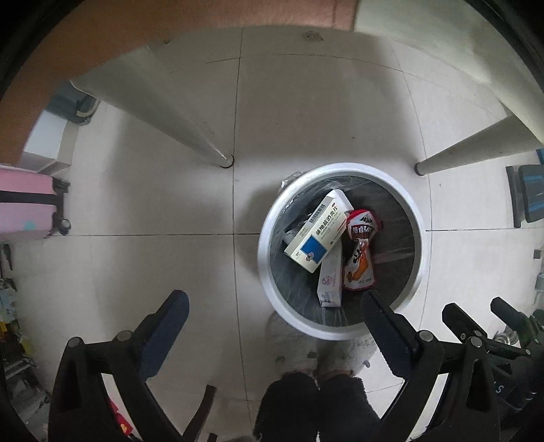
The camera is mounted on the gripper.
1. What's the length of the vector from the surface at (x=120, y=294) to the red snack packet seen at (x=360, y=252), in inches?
28.2 inches
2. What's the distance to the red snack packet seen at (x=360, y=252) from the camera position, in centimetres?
36.9 centimetres
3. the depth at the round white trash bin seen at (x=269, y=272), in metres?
0.264 metres
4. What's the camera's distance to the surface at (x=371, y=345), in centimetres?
46.6 centimetres
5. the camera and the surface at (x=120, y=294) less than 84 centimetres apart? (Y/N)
Y
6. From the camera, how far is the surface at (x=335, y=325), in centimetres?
27.8 centimetres
